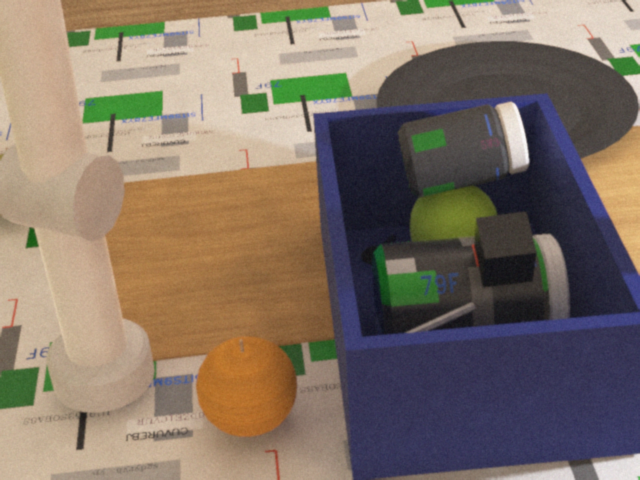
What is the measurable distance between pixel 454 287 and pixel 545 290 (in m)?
0.066

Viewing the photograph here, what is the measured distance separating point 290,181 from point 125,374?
32.0cm

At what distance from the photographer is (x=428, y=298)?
2.552 ft

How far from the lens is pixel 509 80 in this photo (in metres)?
1.184

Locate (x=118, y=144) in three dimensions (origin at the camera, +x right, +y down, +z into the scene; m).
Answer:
(-0.210, -0.100, 1.132)

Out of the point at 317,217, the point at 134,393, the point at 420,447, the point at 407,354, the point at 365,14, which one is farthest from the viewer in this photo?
the point at 365,14

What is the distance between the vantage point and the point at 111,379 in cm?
79.2

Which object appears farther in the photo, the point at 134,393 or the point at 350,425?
the point at 134,393

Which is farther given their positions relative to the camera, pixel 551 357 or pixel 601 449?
pixel 601 449

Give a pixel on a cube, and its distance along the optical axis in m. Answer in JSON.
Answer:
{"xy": [505, 249], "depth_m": 0.751}

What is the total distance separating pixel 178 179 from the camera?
106.6cm

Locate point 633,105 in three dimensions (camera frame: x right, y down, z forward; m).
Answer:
(0.319, -0.137, 1.103)

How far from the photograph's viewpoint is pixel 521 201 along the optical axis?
3.187 feet

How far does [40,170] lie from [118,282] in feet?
0.825

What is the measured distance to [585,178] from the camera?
814mm

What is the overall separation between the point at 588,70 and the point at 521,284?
47.3cm

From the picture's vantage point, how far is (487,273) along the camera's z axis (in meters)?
0.763

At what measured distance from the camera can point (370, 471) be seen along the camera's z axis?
2.428 ft
